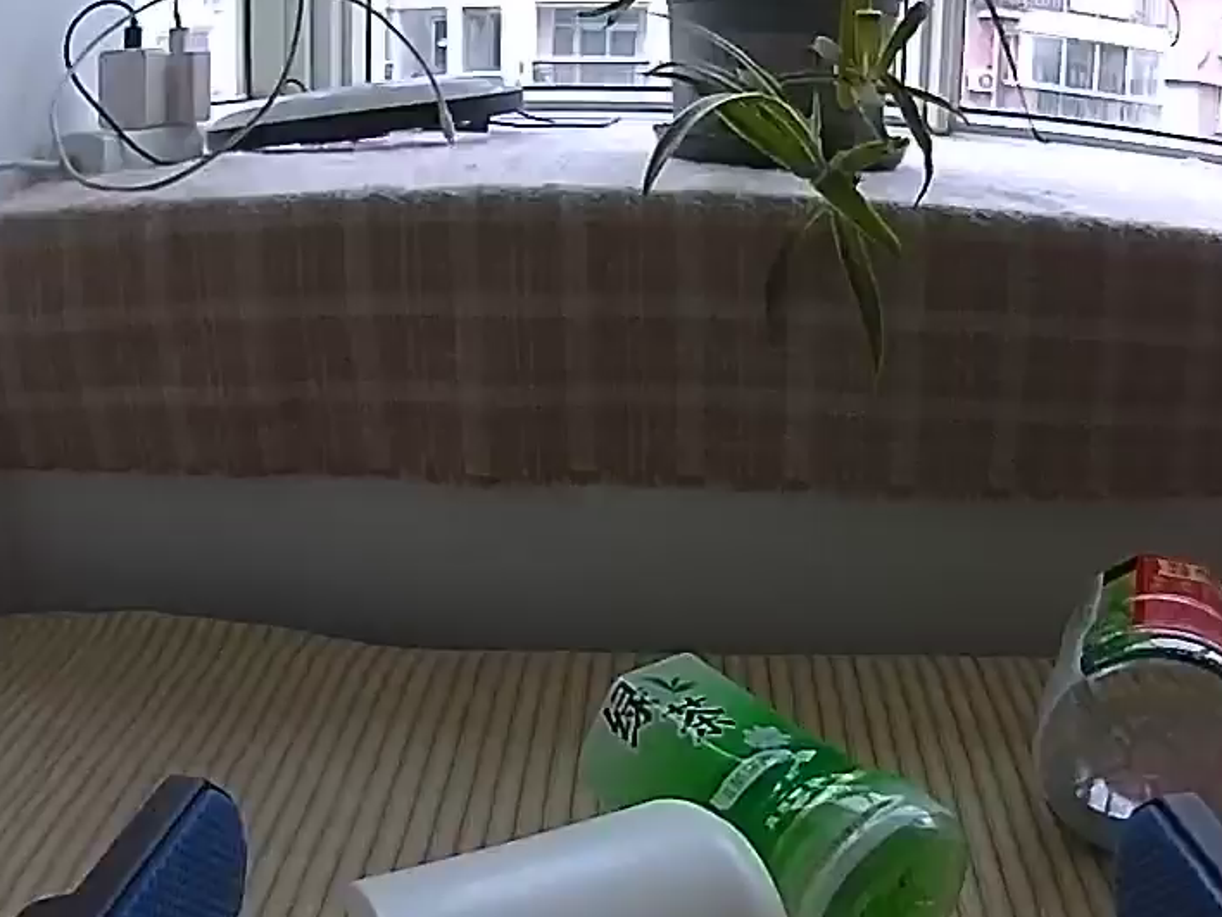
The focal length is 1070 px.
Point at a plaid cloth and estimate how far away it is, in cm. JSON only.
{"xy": [354, 309], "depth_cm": 43.6}
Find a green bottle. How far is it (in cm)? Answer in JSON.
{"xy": [862, 855], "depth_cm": 25.2}
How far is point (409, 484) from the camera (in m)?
0.466
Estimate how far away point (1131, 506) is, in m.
0.472
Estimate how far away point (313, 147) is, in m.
0.624
